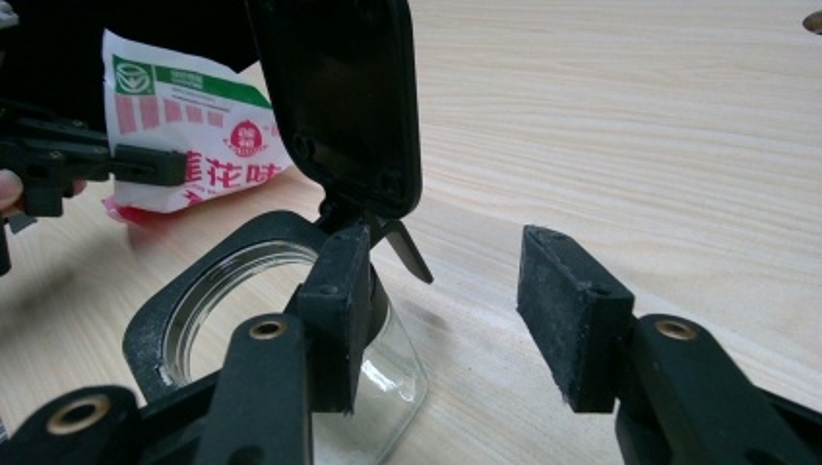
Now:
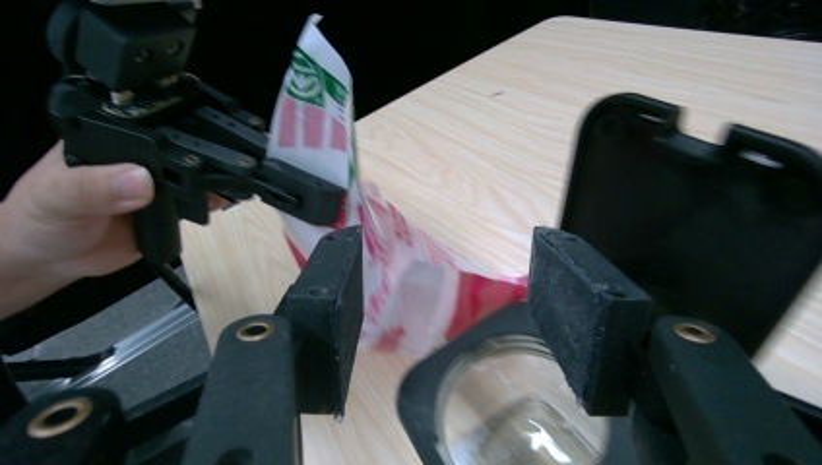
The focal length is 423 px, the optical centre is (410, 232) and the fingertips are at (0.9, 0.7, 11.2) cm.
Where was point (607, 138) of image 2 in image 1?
[269, 10]
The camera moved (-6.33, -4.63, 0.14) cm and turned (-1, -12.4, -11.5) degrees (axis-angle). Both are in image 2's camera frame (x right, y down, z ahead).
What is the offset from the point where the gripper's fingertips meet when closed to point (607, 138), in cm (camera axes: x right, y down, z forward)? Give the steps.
In image 1: (269, 10)
Lens distortion: small
With the camera's turn undone = (269, 10) rotated by (1, 12.4, 11.5) degrees = (410, -5)
Parallax in x = 410 − 607 = -197 px
Pixels from centre = 410 − 410 = 0 px
Depth = (focal length × move right − pixels from centre × move ahead) / parallax = (423 × (-6.33) − 0 × 0.14) / (-197) = (-2677.59 − 0) / (-197) = -2677.59 / (-197) = 13.6 cm
Right of the camera = (x − centre x) × depth / focal length = (607 − 410) × 13.6 / 423 = 6.3 cm
Down from the camera = (y − centre y) × depth / focal length = (138 − 232) × 13.6 / 423 = -3.0 cm
Offset = (right, down, depth) − fingertips = (6.3, -3.0, 13.6) − (0.9, 0.7, 11.2) = (5.4, -3.7, 2.4) cm
Between the fingers? no
